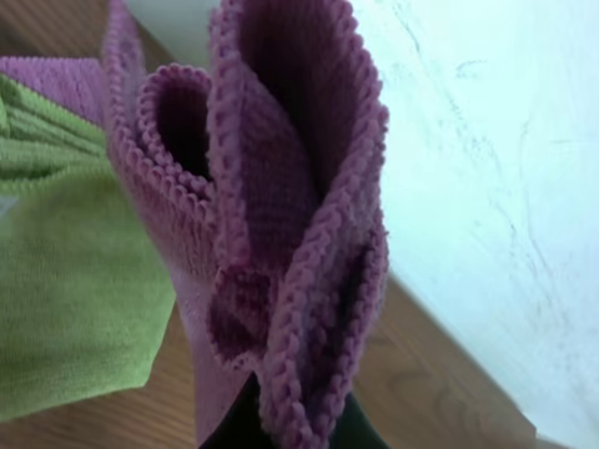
Input: Which is further off, pixel (511, 80) or pixel (19, 275)?
Output: pixel (511, 80)
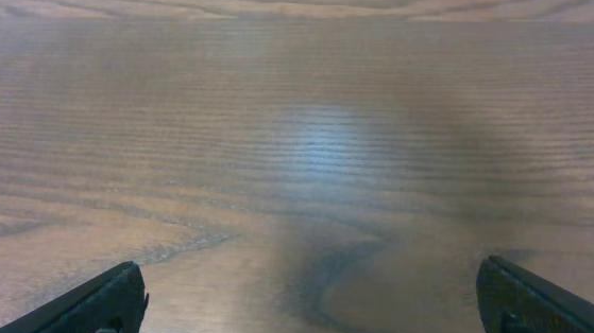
Input: Which is further off, pixel (268, 18) or pixel (285, 177)?
Output: pixel (268, 18)
